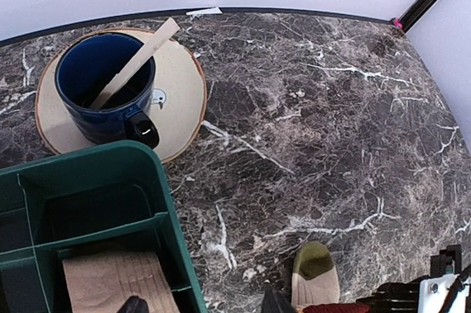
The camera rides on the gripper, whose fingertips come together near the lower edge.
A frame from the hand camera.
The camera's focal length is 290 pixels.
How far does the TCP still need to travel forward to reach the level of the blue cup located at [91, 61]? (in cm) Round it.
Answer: 21
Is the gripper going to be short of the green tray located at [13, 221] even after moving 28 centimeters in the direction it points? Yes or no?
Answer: No.
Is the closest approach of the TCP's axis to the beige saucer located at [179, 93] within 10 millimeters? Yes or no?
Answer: No.
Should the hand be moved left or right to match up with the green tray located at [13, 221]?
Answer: left
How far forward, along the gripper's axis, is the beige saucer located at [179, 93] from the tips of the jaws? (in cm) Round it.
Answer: 27
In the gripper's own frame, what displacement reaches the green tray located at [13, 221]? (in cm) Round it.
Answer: 20 left, 8 down, 14 forward
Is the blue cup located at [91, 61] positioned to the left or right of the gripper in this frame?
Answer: left
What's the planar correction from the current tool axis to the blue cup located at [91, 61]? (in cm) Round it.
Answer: 11 left, 7 up
